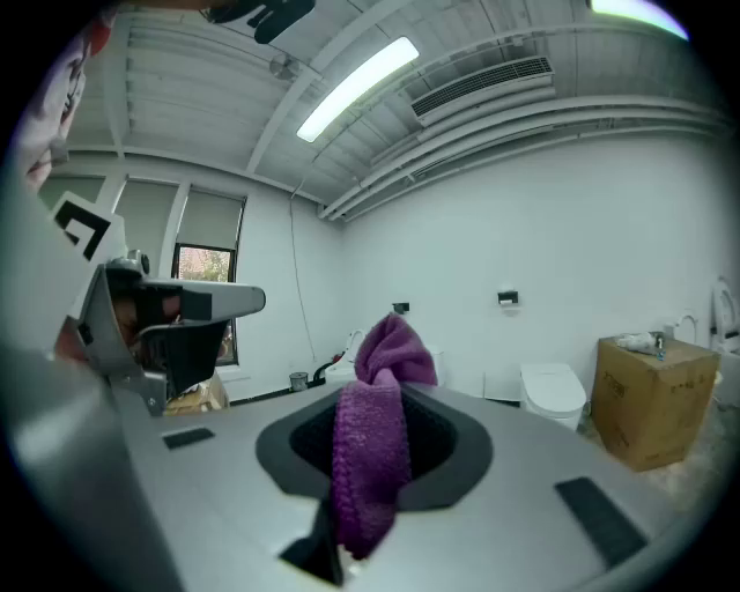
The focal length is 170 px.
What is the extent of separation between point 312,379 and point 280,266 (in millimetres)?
1604

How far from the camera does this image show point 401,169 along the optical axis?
172.5cm

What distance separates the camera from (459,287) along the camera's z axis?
1.678 metres

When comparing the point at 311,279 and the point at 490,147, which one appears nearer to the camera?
the point at 490,147

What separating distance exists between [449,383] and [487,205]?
1910mm

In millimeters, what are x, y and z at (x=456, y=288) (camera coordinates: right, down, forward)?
(834, -56, 1699)

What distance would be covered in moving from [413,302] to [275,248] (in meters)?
1.878

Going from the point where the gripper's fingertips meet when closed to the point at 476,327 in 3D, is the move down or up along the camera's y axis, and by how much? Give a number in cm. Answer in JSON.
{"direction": "down", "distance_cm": 27.8}

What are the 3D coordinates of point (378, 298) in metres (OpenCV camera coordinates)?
(0.050, 0.068, 2.359)

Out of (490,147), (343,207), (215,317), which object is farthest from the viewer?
(343,207)

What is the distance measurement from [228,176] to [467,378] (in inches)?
142.59

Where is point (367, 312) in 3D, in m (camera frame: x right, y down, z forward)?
(-0.113, 0.271, 2.481)

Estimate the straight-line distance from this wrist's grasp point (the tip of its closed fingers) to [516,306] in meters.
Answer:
1.767

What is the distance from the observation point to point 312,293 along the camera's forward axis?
7.909ft

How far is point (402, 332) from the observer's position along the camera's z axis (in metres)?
0.115

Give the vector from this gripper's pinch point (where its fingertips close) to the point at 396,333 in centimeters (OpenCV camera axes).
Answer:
(2.1, -2.7, 0.7)

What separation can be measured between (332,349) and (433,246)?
2011 mm

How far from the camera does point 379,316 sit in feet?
7.650

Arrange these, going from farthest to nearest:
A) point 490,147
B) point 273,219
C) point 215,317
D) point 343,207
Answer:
point 343,207 → point 273,219 → point 490,147 → point 215,317

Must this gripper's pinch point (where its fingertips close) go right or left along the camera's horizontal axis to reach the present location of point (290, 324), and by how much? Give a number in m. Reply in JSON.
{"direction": "left", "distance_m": 1.087}

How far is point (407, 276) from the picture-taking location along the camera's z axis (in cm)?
207.8

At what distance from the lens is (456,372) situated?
5.386 ft

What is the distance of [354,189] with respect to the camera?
6.592 feet

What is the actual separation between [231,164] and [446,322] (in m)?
3.047

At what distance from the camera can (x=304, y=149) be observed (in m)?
1.656

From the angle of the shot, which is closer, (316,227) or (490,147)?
(490,147)
